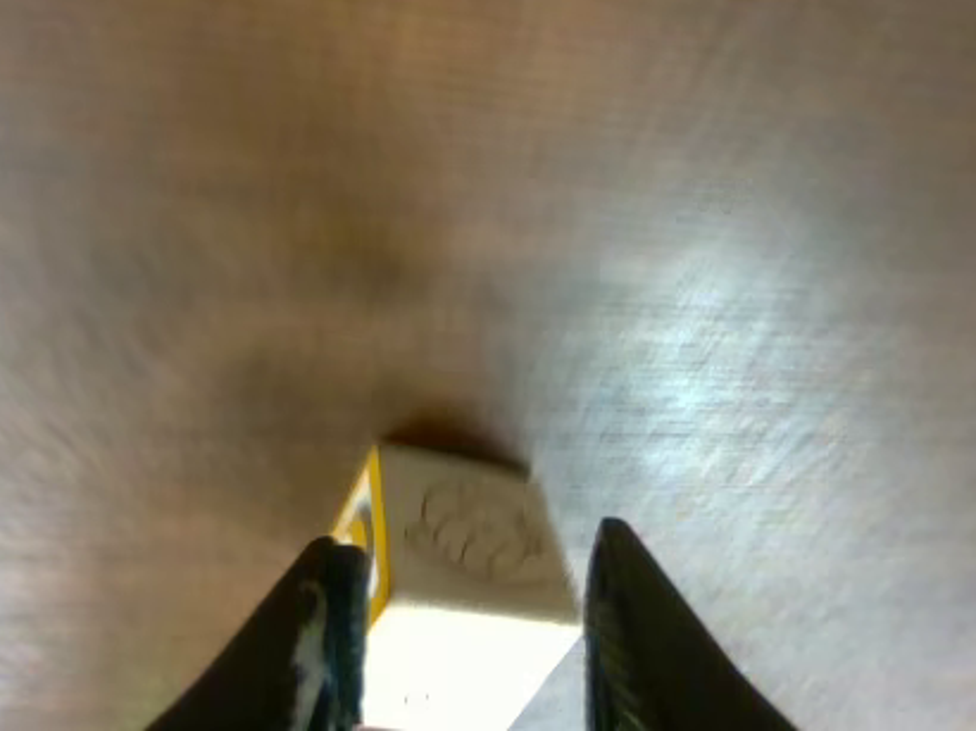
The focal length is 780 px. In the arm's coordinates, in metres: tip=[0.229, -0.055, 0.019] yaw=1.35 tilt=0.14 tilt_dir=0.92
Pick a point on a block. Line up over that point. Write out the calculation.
Block: pixel (443, 515)
Going straight down, the gripper lands at: (416, 418)
Error right in the picture ≈ 0.003 m
Error up in the picture ≈ -0.009 m
Picture right, in the arm's axes = (cos(yaw), sin(yaw)) = (cos(1.35), sin(1.35)) = (0.219, 0.976)
Picture up, in the arm's axes = (-sin(yaw), cos(yaw)) = (-0.976, 0.219)
Move = error right * picture right + error up * picture up = 0.003 * (0.219, 0.976) + (-0.009) * (-0.976, 0.219) = (0.009, 0.001) m
Goal = tip + move = (0.229, -0.055) + (0.009, 0.001) = (0.238, -0.054) m
Length of the move = sqrt(0.009^2 + 0.001^2) = 0.009 m
Lined up to begin with (within 0.02 m)? 0.009 < 0.02, so yes
